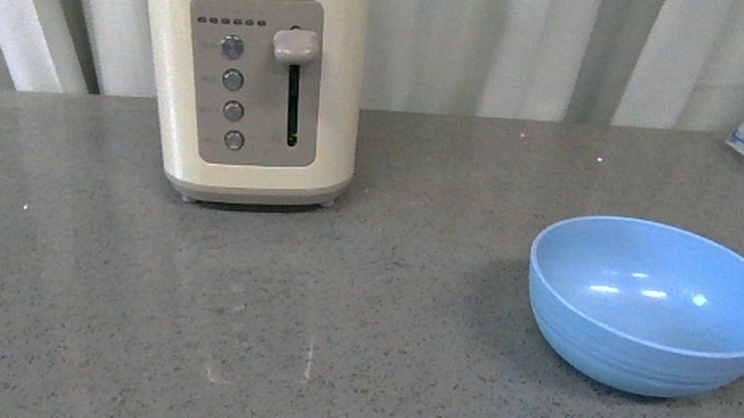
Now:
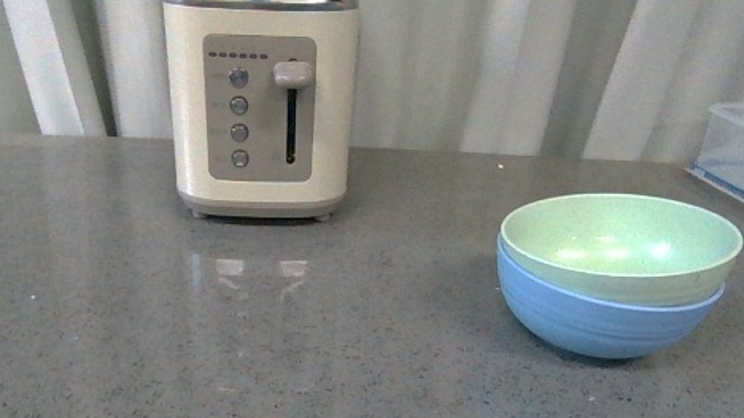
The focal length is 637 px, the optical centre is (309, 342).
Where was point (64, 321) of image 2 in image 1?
[36, 340]
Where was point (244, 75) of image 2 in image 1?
[238, 45]
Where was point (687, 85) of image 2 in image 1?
[733, 44]
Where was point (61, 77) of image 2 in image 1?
[34, 27]
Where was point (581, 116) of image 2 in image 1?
[611, 78]
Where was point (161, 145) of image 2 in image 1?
[147, 106]
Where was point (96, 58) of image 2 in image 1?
[73, 4]
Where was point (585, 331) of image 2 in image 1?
[628, 370]
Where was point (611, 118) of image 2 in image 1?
[645, 81]
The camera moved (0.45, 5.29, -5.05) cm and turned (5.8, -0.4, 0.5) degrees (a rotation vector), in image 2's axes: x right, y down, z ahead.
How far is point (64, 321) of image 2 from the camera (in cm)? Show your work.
Same point in image 1: (36, 340)
Lens distortion: small
Corrected for the turn = (36, 340) rotated by (-5.8, 0.4, -0.5) degrees = (40, 407)
Parallax in y = 407 - 321 = 86 px
Pixels from centre = 407 - 342 = 65 px
Depth = (focal length * move down - pixels from centre * move ahead) / parallax = (637 * 5.29 - 65 * (-5.05)) / 86 = (3369.73 - (-328.25)) / 86 = 3697.98 / 86 = 43.0 cm
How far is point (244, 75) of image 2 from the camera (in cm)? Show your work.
Same point in image 1: (238, 45)
Lens distortion: small
Corrected for the turn = (238, 45) rotated by (-5.8, 0.4, -0.5) degrees = (243, 121)
Parallax in y = 121 - 75 = 46 px
Pixels from centre = 121 - 342 = -221 px
Depth = (focal length * move down - pixels from centre * move ahead) / parallax = (637 * 5.29 - (-221) * (-5.05)) / 46 = (3369.73 - 1116.05) / 46 = 2253.68 / 46 = 49.0 cm
